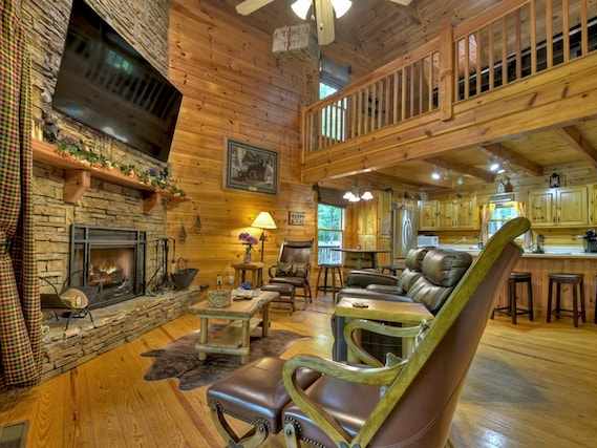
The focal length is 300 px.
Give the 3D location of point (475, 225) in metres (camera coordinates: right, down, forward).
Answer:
(4.03, 0.02, 7.17)

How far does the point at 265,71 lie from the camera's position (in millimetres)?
5497

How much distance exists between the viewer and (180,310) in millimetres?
3806

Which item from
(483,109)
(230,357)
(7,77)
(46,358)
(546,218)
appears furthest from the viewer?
(546,218)

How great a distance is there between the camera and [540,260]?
4323 millimetres

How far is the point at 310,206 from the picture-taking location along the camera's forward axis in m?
6.07

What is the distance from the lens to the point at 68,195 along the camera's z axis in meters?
2.60

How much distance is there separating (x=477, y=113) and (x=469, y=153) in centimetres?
222

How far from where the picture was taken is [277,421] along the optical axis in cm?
111

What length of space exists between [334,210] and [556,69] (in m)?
4.23

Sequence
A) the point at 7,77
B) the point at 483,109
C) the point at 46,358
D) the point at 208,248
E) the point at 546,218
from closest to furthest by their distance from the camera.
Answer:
the point at 7,77
the point at 46,358
the point at 483,109
the point at 208,248
the point at 546,218

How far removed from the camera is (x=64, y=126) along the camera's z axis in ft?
8.68

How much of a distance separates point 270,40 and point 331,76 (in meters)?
1.52

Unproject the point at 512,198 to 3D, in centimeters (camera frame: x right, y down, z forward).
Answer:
(448, -53, 664)

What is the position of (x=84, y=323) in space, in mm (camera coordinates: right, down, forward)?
(-1765, 820, 2420)

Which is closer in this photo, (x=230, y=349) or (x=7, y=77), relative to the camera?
(x=7, y=77)

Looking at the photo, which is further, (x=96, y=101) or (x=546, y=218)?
(x=546, y=218)

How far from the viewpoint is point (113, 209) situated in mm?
3244

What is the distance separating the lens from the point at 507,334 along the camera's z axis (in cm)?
342

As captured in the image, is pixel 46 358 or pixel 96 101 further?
pixel 96 101

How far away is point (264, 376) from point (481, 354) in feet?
7.79

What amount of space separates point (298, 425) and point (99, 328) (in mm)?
2226

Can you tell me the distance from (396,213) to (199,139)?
4688 mm
